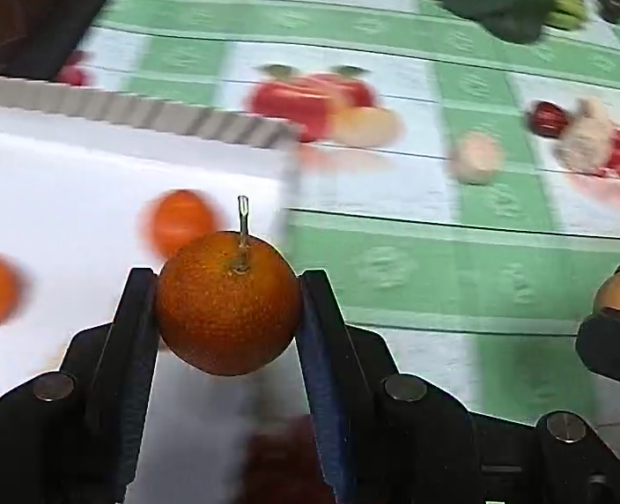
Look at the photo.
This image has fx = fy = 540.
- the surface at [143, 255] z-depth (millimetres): 229
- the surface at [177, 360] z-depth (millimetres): 204
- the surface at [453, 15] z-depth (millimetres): 389
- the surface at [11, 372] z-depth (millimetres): 187
